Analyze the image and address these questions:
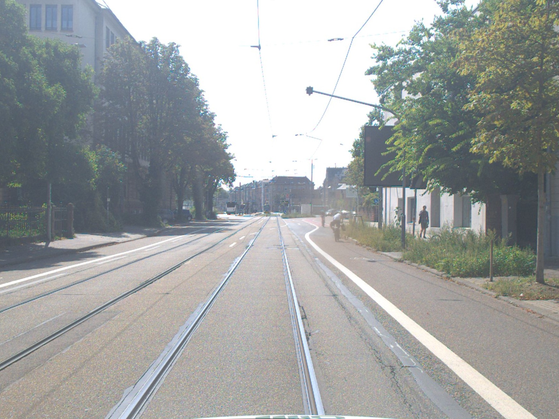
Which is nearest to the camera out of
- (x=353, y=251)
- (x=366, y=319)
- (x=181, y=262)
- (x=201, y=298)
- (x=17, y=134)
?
(x=366, y=319)

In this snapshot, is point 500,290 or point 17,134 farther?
point 17,134

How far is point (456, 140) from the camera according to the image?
19.6 m

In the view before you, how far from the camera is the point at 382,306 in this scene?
30.5 ft

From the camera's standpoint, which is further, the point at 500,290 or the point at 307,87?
the point at 307,87

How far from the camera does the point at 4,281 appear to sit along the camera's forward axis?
12.6 metres

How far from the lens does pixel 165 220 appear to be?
5617cm

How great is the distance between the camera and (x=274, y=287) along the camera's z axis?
1150 centimetres

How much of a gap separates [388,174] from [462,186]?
19.4 feet

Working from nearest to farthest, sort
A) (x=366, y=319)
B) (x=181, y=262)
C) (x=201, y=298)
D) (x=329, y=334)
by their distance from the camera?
(x=329, y=334) < (x=366, y=319) < (x=201, y=298) < (x=181, y=262)

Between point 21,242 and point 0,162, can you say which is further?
point 21,242

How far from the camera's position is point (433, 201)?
4066 centimetres

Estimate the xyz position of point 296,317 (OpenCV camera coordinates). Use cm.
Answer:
(24, 152, 836)

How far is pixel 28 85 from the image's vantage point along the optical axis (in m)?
20.2

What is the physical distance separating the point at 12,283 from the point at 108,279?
199cm

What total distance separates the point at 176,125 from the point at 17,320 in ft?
132

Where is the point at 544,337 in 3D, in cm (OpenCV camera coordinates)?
(342, 157, 734)

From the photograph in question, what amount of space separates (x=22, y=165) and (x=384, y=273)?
1603cm

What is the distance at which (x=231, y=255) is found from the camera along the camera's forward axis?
1917 cm

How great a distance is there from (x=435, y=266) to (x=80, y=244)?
1620 centimetres

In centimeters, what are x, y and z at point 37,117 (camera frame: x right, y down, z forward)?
(-880, -319, 2040)

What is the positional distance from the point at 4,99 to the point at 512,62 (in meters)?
15.6

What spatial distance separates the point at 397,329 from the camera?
7.40 meters
